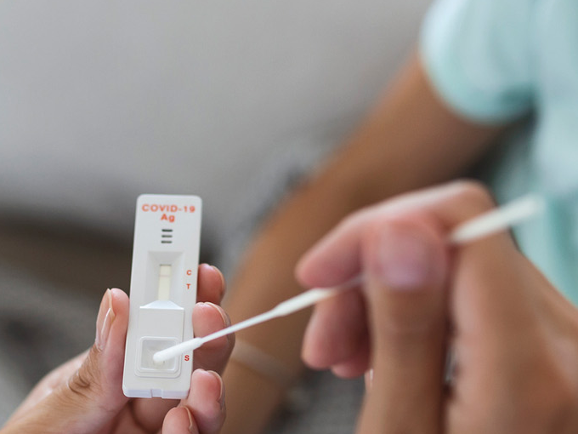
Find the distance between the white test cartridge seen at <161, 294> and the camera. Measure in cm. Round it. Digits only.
50
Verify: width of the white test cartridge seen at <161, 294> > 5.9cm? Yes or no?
No
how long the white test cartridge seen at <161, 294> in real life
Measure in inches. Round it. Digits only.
3
